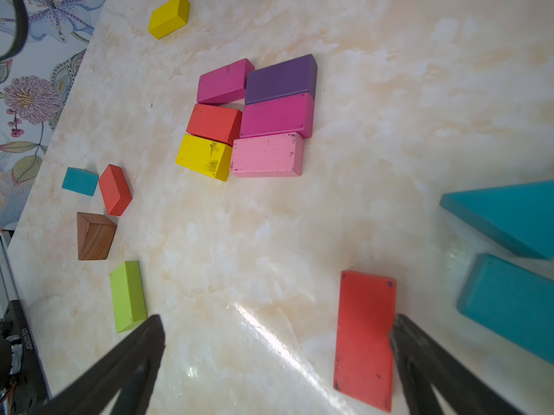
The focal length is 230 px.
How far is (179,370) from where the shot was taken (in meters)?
0.209

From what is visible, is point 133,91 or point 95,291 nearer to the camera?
point 95,291

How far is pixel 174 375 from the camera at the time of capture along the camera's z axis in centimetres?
21.1

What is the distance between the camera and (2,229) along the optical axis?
51.9cm

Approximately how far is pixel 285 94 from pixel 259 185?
0.071 metres

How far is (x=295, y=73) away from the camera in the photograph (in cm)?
17.8

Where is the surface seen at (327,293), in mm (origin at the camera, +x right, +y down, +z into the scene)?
(34, 53, 157)

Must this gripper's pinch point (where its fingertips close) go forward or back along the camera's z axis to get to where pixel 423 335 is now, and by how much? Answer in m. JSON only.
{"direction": "back", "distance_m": 0.017}

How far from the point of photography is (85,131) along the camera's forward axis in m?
0.387

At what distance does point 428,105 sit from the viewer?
14.4cm

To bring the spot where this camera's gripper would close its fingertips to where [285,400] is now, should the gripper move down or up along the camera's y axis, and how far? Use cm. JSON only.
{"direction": "down", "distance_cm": 7.3}

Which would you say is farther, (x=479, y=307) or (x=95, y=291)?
(x=95, y=291)

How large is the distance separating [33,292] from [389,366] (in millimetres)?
530

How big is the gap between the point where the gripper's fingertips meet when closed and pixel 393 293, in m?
0.069

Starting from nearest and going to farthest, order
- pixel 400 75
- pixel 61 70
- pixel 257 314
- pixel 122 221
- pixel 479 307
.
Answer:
pixel 479 307, pixel 400 75, pixel 257 314, pixel 122 221, pixel 61 70

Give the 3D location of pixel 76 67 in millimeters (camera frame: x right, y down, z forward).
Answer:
(-448, -292, 507)

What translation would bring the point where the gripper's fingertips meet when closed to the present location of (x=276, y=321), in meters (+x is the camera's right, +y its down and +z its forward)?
(-0.001, 0.030, 0.075)

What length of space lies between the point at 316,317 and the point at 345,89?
0.507 feet

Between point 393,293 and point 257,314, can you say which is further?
point 257,314

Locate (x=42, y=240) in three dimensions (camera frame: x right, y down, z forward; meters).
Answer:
(-0.404, 0.052, 0.401)

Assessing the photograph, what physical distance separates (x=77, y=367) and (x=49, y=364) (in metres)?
0.075

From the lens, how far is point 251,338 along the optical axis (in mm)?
179

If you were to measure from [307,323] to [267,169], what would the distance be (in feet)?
0.346

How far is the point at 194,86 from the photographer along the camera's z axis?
26.2 cm

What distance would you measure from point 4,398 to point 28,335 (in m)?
0.077

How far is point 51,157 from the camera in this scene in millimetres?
447

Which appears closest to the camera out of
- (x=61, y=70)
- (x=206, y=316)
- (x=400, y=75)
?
(x=400, y=75)
